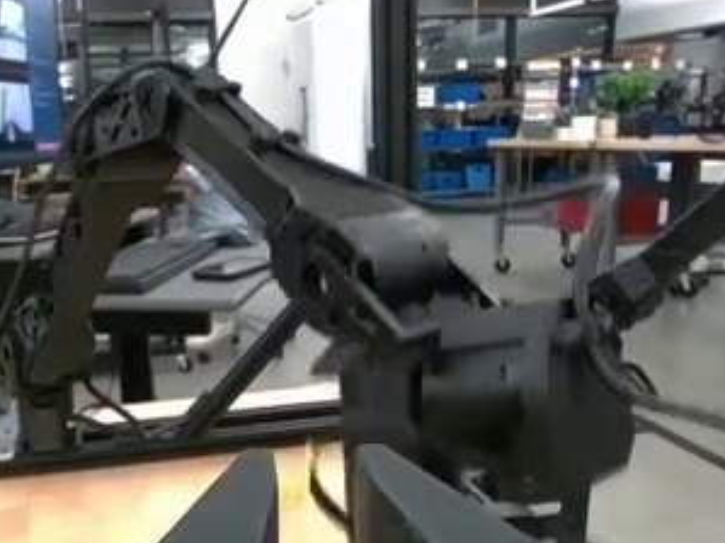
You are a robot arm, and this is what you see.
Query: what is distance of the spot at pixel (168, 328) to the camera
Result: approximately 1.178 metres
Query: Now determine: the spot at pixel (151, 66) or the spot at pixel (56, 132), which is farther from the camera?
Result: the spot at pixel (56, 132)
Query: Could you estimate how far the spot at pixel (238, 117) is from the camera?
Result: approximately 0.450 metres
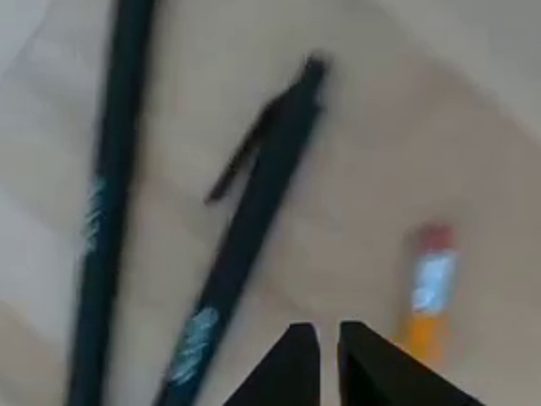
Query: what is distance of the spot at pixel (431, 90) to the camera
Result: approximately 0.135 metres
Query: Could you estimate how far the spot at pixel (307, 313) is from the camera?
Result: approximately 0.141 metres
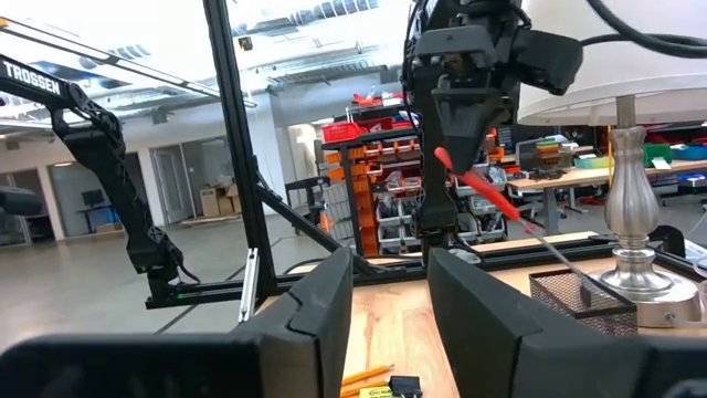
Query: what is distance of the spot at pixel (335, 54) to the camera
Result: approximately 4.962 metres
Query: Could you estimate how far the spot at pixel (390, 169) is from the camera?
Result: approximately 2.651 metres
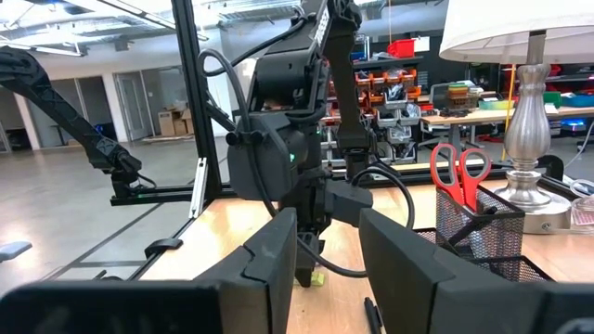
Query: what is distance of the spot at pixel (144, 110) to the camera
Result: approximately 5.293 metres
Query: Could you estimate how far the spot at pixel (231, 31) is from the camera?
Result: approximately 5.066 metres
